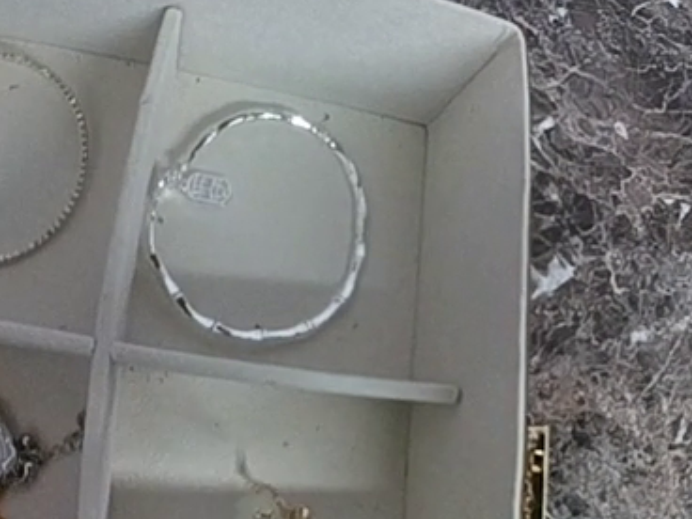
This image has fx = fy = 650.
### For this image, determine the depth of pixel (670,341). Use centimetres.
Approximately 21.5 centimeters.

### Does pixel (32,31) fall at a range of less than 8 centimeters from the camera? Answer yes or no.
no

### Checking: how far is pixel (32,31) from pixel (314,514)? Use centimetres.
About 15.2 centimeters, straight-line.

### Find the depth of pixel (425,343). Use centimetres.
That's 17.3 centimeters.

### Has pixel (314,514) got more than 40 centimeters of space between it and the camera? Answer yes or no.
no

